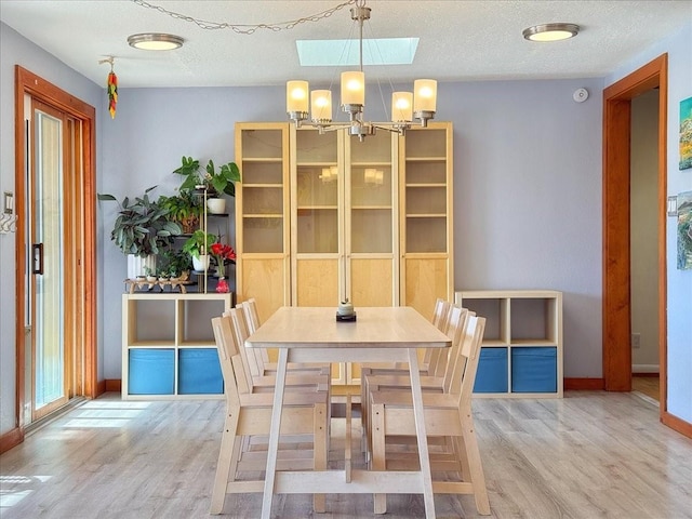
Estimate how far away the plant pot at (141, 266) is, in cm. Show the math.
Edges: (127, 266), (155, 266)
True size ≈ 22.2 cm
Size in the image = 155 - 127 = 28 px
Focal length ≈ 740 px
Depth = focal length * true size / size in the image = 740 * 22.2 / 28 = 586.7 cm
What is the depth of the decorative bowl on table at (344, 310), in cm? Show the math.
Edges: (346, 298), (346, 321)
True size ≈ 12.1 cm
Size in the image = 321 - 298 = 23 px
Depth = focal length * true size / size in the image = 740 * 12.1 / 23 = 389.3 cm
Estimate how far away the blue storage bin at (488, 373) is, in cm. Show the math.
Edges: (490, 347), (490, 393)
True size ≈ 35.1 cm
Size in the image = 393 - 347 = 46 px
Depth = focal length * true size / size in the image = 740 * 35.1 / 46 = 564.7 cm
